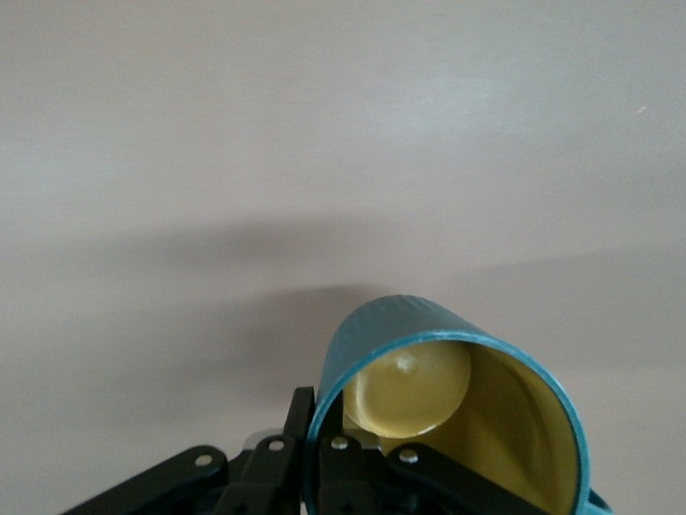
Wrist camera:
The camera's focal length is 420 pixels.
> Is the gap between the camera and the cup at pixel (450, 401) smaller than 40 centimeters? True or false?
true
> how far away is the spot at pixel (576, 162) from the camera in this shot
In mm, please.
approximately 267 millimeters
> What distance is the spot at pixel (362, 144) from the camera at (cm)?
approximately 26.7 centimeters
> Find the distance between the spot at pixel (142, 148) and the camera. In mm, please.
approximately 270 millimeters
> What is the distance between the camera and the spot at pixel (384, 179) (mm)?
approximately 272 millimeters
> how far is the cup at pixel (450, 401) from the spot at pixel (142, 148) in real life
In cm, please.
approximately 24.3 centimeters
